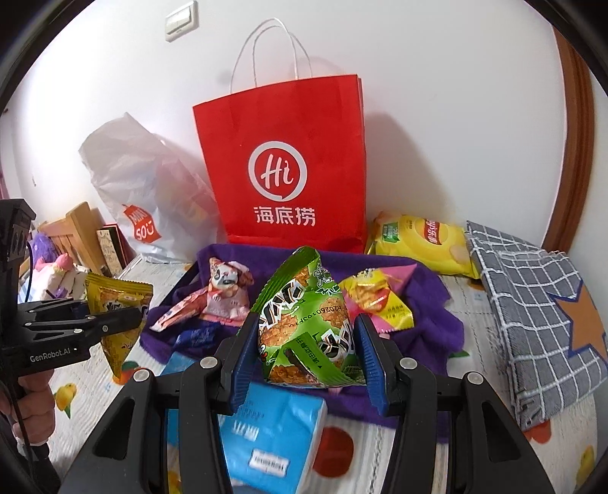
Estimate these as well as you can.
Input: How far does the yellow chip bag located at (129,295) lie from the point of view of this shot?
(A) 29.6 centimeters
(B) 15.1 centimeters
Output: B
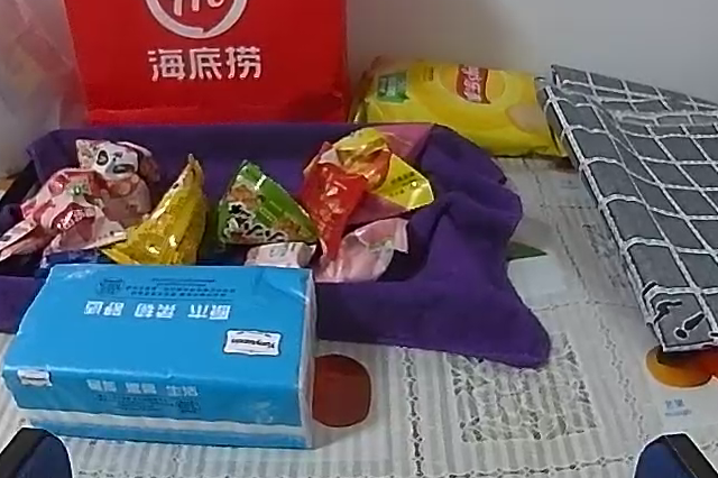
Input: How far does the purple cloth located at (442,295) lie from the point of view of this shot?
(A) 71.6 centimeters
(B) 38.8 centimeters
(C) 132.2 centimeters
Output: B
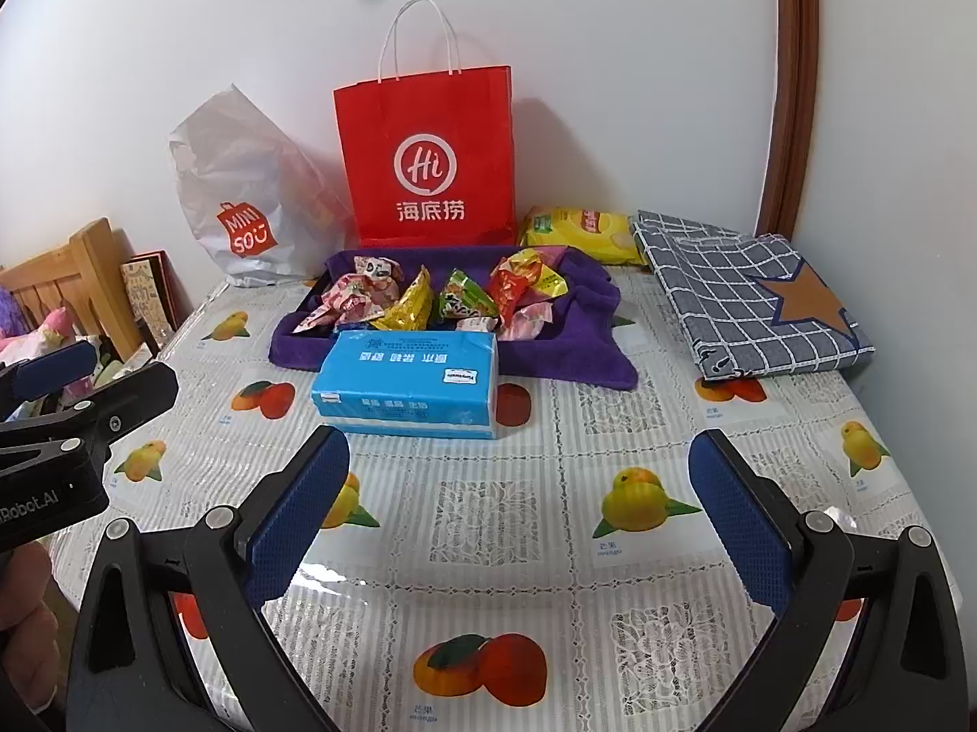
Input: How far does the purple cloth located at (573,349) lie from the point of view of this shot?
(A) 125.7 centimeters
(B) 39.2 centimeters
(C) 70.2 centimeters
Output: B
